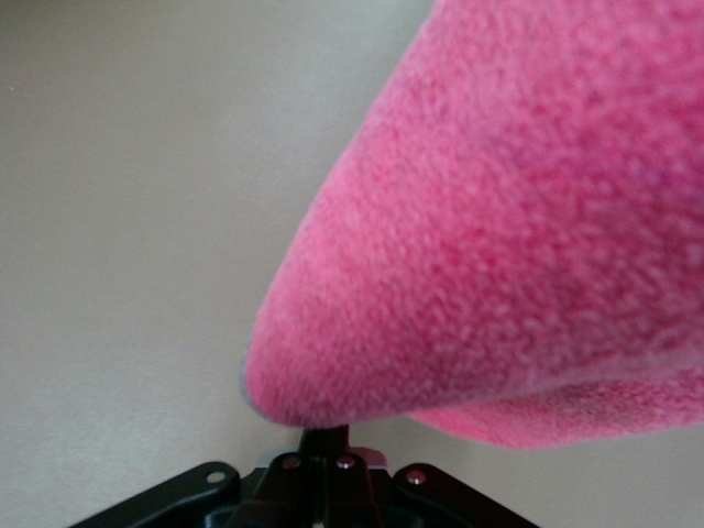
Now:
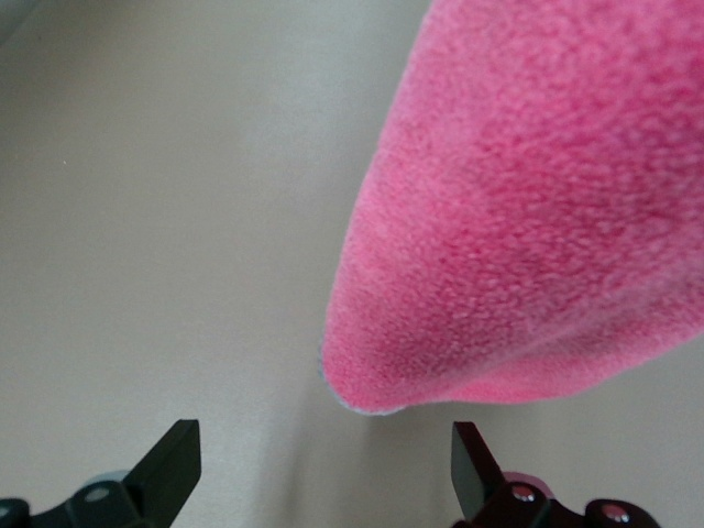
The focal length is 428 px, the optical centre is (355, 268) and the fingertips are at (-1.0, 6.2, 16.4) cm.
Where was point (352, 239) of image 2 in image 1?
[309, 228]
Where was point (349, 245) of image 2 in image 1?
[303, 236]
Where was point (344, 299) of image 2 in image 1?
[286, 304]
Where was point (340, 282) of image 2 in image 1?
[283, 281]
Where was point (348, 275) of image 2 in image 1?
[295, 274]
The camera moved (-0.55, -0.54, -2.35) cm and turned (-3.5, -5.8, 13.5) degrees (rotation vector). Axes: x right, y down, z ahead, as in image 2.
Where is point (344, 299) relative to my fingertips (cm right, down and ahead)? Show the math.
In image 1: (286, 304)
Lens distortion: small
Without the rotation = (286, 304) rotated by (3.5, 5.8, -13.5) degrees = (337, 288)
Parallax in y = 288 - 299 = -11 px
Pixels from centre = 288 - 268 = 20 px
Depth = (focal length · move down - pixels from centre · move ahead) / parallax = (428 · (-0.54) - 20 · (-2.35)) / (-11) = (-231.12 - (-47)) / (-11) = -184.12 / (-11) = 16.7 cm
Right of the camera = (x - centre x) · depth / focal length = (344 - 355) · 16.7 / 428 = -0.4 cm
Down from the camera = (y - centre y) · depth / focal length = (299 - 268) · 16.7 / 428 = 1.2 cm
Offset = (right, down, depth) - fingertips = (-0.4, 1.2, 16.7) - (-1.0, 6.2, 16.4) = (0.6, -5.0, 0.3) cm
Would closing now pinch that exact spot? no
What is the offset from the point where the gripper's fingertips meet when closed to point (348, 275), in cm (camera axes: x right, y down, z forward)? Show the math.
In image 1: (295, 274)
Lens distortion: small
Without the rotation = (295, 274) rotated by (3.5, 5.8, -13.5) degrees = (338, 257)
Parallax in y = 257 - 275 = -18 px
Pixels from centre = 257 - 268 = -11 px
Depth = (focal length · move down - pixels from centre · move ahead) / parallax = (428 · (-0.54) - (-11) · (-2.35)) / (-18) = (-231.12 - 25.85) / (-18) = -256.97 / (-18) = 14.3 cm
Right of the camera = (x - centre x) · depth / focal length = (348 - 355) · 14.3 / 428 = -0.2 cm
Down from the camera = (y - centre y) · depth / focal length = (275 - 268) · 14.3 / 428 = 0.2 cm
Offset = (right, down, depth) - fingertips = (-0.2, 0.2, 14.3) - (-1.0, 6.2, 16.4) = (0.8, -6.0, -2.1) cm
Would closing now pinch that exact spot? no
